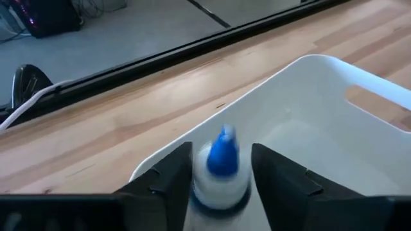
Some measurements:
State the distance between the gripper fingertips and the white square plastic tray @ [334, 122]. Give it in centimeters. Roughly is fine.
15
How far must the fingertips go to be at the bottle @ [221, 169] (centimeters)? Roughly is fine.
2
